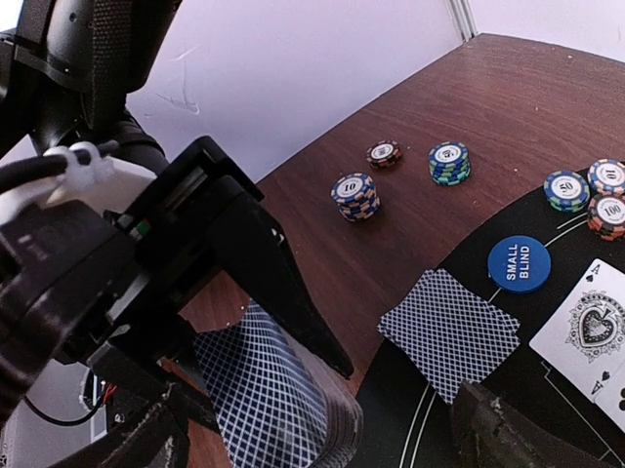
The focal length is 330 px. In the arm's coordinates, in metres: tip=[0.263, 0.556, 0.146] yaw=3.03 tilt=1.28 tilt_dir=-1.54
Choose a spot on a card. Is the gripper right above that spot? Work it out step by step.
Card: at (580, 340)
Where the gripper would land: (324, 409)
Gap right in the image ≈ 0.122 m
Gap up in the image ≈ 0.035 m
Image right, in the arm's axes = (cos(yaw), sin(yaw)) = (cos(3.03), sin(3.03)) = (-0.994, 0.111)
Image up, in the arm's axes = (-sin(yaw), cos(yaw)) = (-0.111, -0.994)
Move = gap right × image right + gap up × image up = 0.122 × (-0.994, 0.111) + 0.035 × (-0.111, -0.994) = (-0.125, -0.021) m
Goal = tip + move = (0.263, 0.556) + (-0.125, -0.021) = (0.138, 0.535) m
Distance to move = √((-0.125)² + (-0.021)²) = 0.127 m
Lined up (within 0.02 m)? 0.127 ≥ 0.02, so no
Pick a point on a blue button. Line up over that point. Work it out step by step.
Blue button: at (520, 260)
Where the gripper would land: (324, 409)
Gap right in the image ≈ 0.106 m
Gap up in the image ≈ 0.107 m
Image right, in the arm's axes = (cos(yaw), sin(yaw)) = (cos(3.03), sin(3.03)) = (-0.994, 0.111)
Image up, in the arm's axes = (-sin(yaw), cos(yaw)) = (-0.111, -0.994)
Move = gap right × image right + gap up × image up = 0.106 × (-0.994, 0.111) + 0.107 × (-0.111, -0.994) = (-0.117, -0.095) m
Goal = tip + move = (0.263, 0.556) + (-0.117, -0.095) = (0.146, 0.461) m
Distance to move = √((-0.117)² + (-0.095)²) = 0.151 m
Already lined up (within 0.02 m)? 0.151 ≥ 0.02, so no
